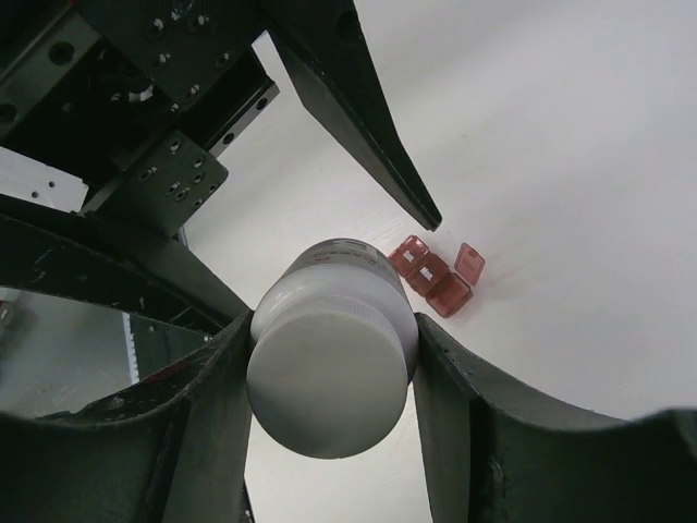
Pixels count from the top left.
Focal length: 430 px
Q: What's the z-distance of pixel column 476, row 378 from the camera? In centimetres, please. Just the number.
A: 8.9
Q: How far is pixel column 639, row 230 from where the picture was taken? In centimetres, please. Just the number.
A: 37.0
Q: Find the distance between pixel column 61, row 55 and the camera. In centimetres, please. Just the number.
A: 10.4
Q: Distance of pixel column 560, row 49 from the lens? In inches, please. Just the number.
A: 17.8
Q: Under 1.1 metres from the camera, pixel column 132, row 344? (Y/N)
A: Y
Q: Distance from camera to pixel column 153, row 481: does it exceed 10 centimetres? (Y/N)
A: N
